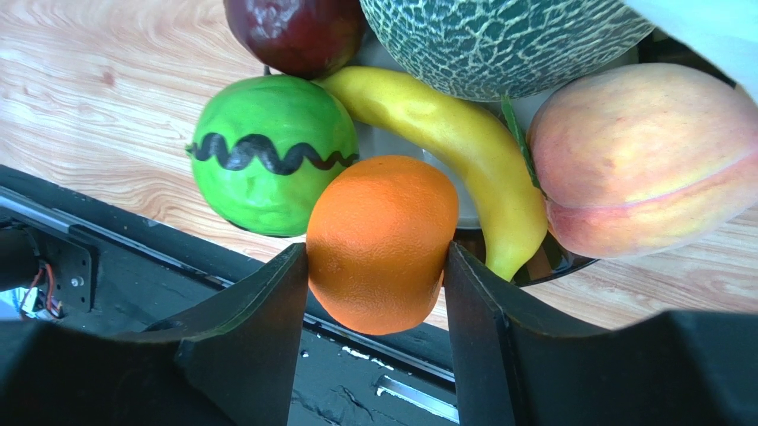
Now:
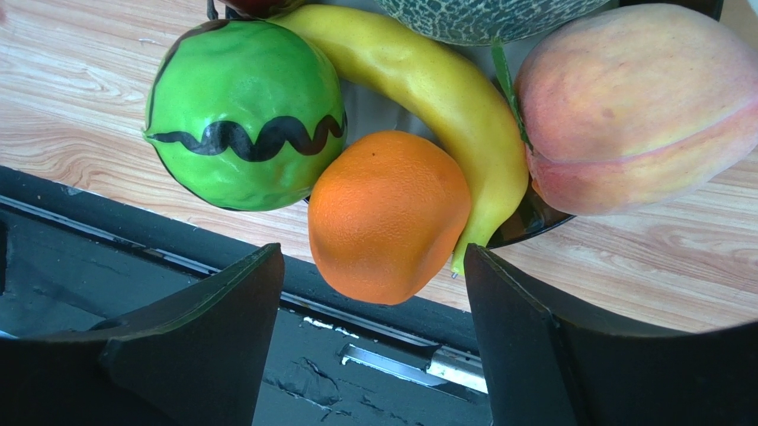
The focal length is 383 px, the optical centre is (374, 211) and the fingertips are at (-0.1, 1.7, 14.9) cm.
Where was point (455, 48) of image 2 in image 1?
[478, 104]
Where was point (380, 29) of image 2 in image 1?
[409, 87]
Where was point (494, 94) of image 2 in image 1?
[512, 145]
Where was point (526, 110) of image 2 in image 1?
[535, 160]
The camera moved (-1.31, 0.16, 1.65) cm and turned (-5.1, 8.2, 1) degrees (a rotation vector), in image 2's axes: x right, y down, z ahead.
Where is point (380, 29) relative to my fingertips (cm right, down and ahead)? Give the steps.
Same point in image 1: (409, 87)
Lens distortion: small
Without the rotation = (409, 87) rotated by (5.1, -8.2, -1) degrees = (352, 48)
Parallax in x = 352 − 380 = -28 px
Pixels from centre = 352 − 374 = -22 px
Depth = (focal length × move right − pixels from centre × move ahead) ÷ parallax = (383 × (-1.31) − (-22) × 1.65) ÷ (-28) = (-501.73 − (-36.3)) ÷ (-28) = -465.43 ÷ (-28) = 16.6 cm
Right of the camera = (x − centre x) × depth ÷ focal length = (380 − 374) × 16.6 ÷ 383 = 0.3 cm
Down from the camera = (y − centre y) × depth ÷ focal length = (29 − 211) × 16.6 ÷ 383 = -7.9 cm
Offset = (right, down, depth) − fingertips = (0.3, -7.9, 16.6) − (-0.1, 1.7, 14.9) = (0.4, -9.6, 1.7) cm
Would closing now pinch that exact spot? no
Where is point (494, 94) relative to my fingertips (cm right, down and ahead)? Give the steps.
Same point in image 1: (512, 145)
Lens distortion: small
Without the rotation = (512, 145) rotated by (5.1, -8.2, -1) degrees = (453, 111)
Parallax in x = 453 − 494 = -41 px
Pixels from centre = 453 − 374 = 79 px
Depth = (focal length × move right − pixels from centre × move ahead) ÷ parallax = (383 × (-1.31) − 79 × 1.65) ÷ (-41) = (-501.73 − 130.35) ÷ (-41) = -632.08 ÷ (-41) = 15.4 cm
Right of the camera = (x − centre x) × depth ÷ focal length = (494 − 374) × 15.4 ÷ 383 = 4.8 cm
Down from the camera = (y − centre y) × depth ÷ focal length = (94 − 211) × 15.4 ÷ 383 = -4.7 cm
Offset = (right, down, depth) − fingertips = (4.8, -4.7, 15.4) − (-0.1, 1.7, 14.9) = (4.9, -6.4, 0.5) cm
Would closing now pinch that exact spot? no
